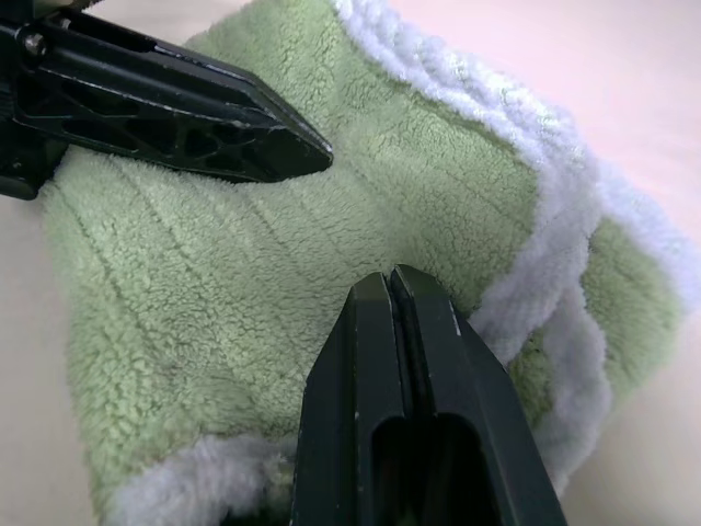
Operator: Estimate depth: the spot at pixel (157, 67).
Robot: approximately 100 millimetres
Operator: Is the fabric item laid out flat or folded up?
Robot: It is folded up, with layers and edges overlapping on the right side.
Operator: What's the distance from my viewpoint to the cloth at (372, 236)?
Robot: approximately 101 millimetres
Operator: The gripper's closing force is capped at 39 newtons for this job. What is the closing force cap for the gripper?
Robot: 39 newtons
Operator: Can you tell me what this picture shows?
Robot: Black gripper fingers are over a folded, fuzzy light green towel with pale lavender-white edging, lying on a pale surface.
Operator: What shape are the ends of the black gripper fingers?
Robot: Tapered, narrowing toward the tip
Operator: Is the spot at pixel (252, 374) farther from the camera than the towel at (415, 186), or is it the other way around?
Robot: the towel at (415, 186)
